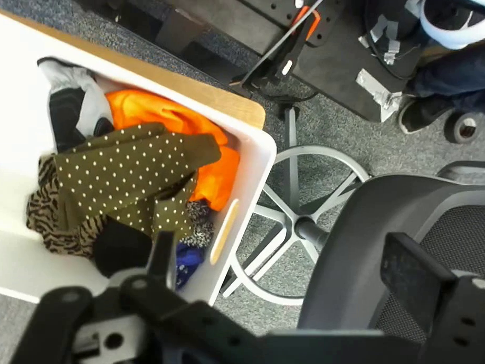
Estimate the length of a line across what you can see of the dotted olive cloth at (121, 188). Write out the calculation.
Actual size ~ 23.8 cm
Edge pixels: (27, 207), (196, 174)
Size in the image = sqrt((196 - 27)**2 + (207 - 174)**2) = 172 px
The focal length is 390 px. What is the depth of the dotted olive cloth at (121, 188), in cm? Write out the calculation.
Distance from the camera = focal length * actual size / size in the image = 390 * 23.8 / 172 = 54.0 cm
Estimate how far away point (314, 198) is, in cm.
142.7
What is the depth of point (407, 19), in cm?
55.4
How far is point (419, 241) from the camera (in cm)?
50.5
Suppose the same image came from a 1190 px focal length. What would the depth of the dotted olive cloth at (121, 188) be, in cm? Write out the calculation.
Distance from the camera = focal length * actual size / size in the image = 1190 * 23.8 / 172 = 164.7 cm
